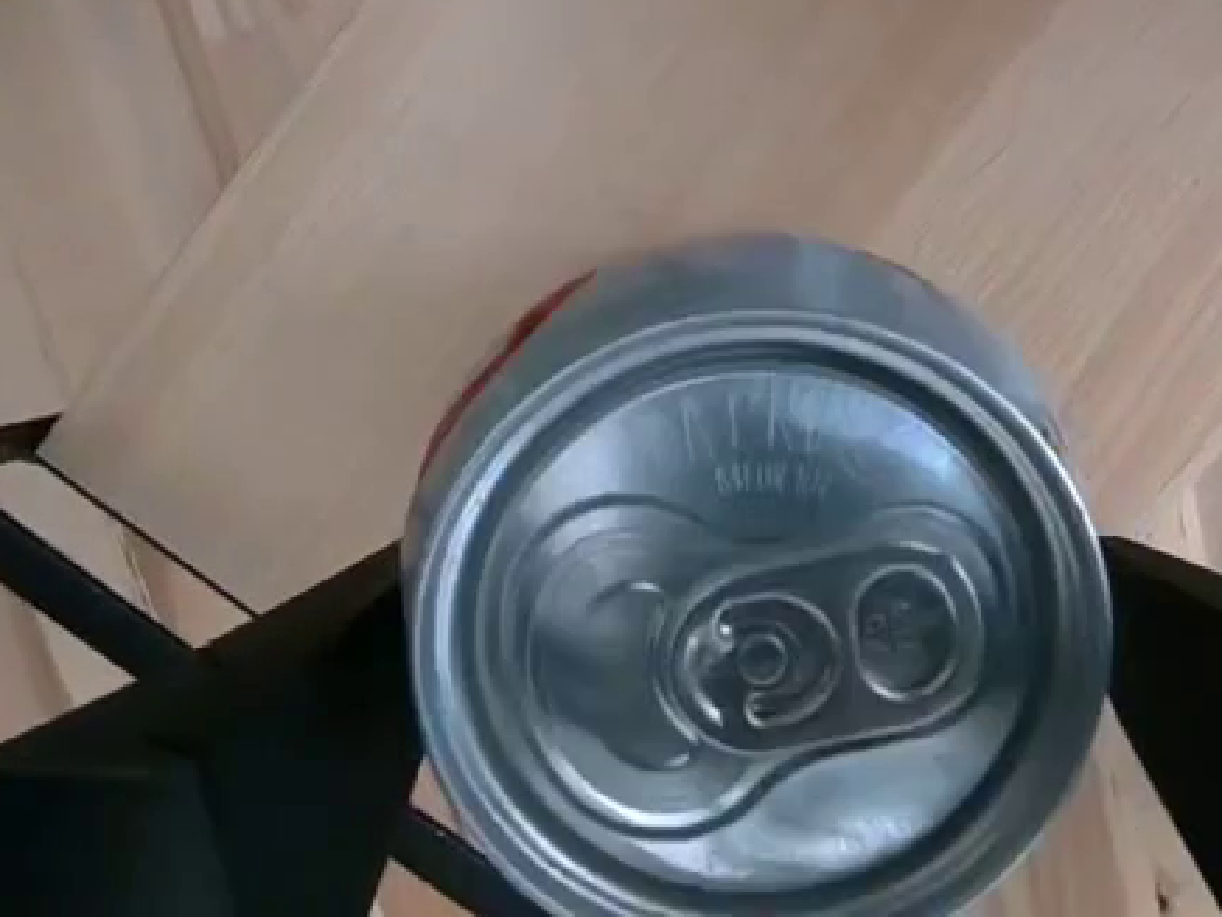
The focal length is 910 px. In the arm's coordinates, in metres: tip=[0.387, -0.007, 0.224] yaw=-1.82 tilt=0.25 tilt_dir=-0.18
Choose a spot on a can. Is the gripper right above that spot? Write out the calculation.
Can: pixel (758, 595)
Spot straight below the gripper: (791, 565)
Gap right in the image: about -0.005 m
Gap up in the image: about 0.005 m (measured parallel to the ground, though from here the point appears below the landing spot)
Image right, in the arm's axes = (cos(yaw), sin(yaw)) = (cos(-1.82), sin(-1.82)) = (-0.247, -0.969)
Image up, in the arm's axes = (-sin(yaw), cos(yaw)) = (0.969, -0.247)
Move = gap right * image right + gap up * image up = -0.005 * (-0.247, -0.969) + 0.005 * (0.969, -0.247) = (0.006, 0.004) m
Goal = tip + move = (0.387, -0.007) + (0.006, 0.004) = (0.393, -0.003) m
Distance to move = sqrt(0.006^2 + 0.004^2) = 0.007 m
Lined up (within 0.02 m)? 0.007 < 0.02, so yes
